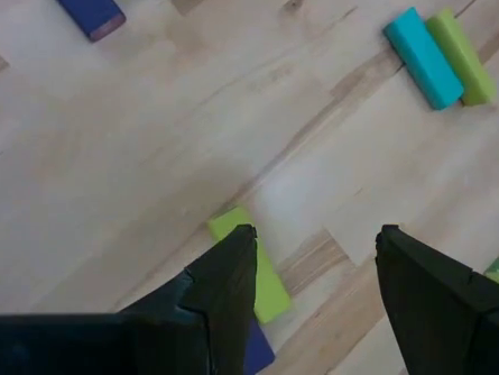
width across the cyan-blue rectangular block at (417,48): 2.5 cm
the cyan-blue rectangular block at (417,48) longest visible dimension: 7.5 cm
